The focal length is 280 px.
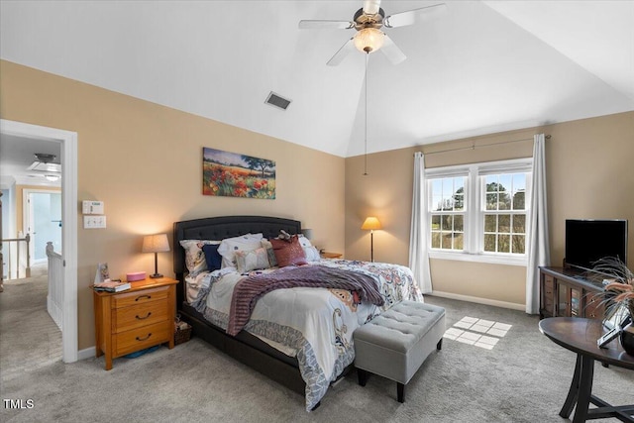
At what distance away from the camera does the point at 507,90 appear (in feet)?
12.5

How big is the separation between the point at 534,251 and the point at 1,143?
7838 millimetres

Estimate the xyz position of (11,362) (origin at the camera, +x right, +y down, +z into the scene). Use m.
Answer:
(-2.87, 1.41, 2.62)

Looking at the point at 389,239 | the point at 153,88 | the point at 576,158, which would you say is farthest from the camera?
the point at 389,239

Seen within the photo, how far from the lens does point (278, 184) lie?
15.5ft

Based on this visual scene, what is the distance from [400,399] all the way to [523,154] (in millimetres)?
3887

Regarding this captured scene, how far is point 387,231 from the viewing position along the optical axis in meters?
5.50

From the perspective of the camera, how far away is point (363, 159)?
5.87m

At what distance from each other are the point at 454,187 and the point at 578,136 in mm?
1688

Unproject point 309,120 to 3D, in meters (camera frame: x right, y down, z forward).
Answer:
(-0.13, -1.55, 4.74)

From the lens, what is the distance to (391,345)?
208 cm

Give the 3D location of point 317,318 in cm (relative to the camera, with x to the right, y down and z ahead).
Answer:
(0, 78, 205)

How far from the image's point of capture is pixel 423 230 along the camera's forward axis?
4.97 metres

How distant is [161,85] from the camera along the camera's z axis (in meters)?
3.17

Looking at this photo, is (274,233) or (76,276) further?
(274,233)

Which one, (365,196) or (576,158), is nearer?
(576,158)

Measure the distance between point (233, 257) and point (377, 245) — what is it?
3.25 meters

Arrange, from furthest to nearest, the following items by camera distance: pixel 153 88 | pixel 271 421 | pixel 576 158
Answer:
pixel 576 158, pixel 153 88, pixel 271 421

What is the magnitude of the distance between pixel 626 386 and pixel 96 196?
508cm

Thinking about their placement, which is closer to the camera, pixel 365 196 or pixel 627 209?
pixel 627 209

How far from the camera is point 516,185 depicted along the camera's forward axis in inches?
170

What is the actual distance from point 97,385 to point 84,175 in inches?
75.4

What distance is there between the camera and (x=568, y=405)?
6.30 ft
